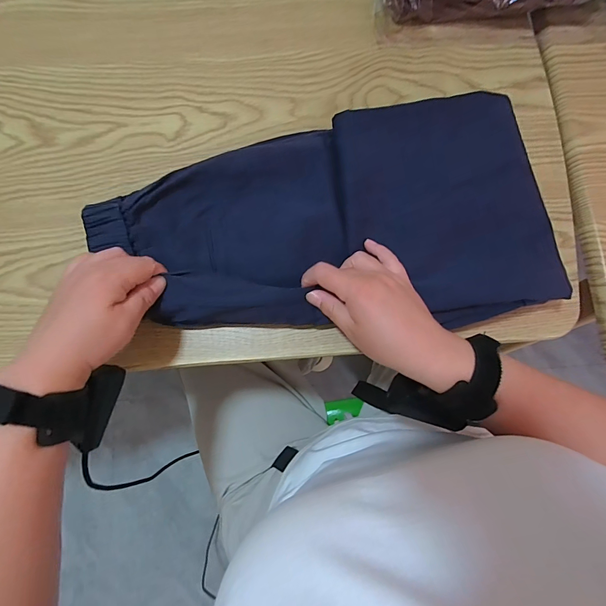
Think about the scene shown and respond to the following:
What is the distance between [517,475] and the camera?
202 millimetres

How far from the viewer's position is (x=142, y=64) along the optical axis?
40.4 centimetres

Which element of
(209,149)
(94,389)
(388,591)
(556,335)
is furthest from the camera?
(209,149)

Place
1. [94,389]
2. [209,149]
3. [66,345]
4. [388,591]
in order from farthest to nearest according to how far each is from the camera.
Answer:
[209,149], [94,389], [66,345], [388,591]

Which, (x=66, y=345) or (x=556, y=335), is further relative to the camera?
(x=556, y=335)

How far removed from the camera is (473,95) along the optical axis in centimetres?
35.7

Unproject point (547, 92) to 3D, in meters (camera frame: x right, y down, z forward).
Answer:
(0.278, -0.239, 0.390)

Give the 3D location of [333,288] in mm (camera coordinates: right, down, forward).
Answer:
(26, -13, 286)

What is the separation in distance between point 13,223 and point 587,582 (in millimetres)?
523

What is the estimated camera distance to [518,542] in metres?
0.17

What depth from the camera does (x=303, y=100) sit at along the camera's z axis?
39.2 cm

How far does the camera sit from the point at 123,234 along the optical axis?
12.76 inches

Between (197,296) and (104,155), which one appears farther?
(104,155)

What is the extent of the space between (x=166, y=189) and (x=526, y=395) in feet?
1.18

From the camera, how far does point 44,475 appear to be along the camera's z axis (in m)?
0.24

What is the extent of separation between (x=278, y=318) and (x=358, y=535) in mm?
186

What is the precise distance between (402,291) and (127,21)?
465 millimetres

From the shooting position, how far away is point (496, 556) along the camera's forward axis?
0.16 meters

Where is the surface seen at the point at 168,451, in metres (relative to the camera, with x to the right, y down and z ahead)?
(-0.398, 0.437, 1.010)

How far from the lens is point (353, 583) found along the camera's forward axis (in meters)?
0.17

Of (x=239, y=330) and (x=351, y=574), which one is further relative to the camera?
(x=239, y=330)

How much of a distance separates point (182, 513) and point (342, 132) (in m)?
1.06

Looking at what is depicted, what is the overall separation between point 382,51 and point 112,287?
1.296 ft
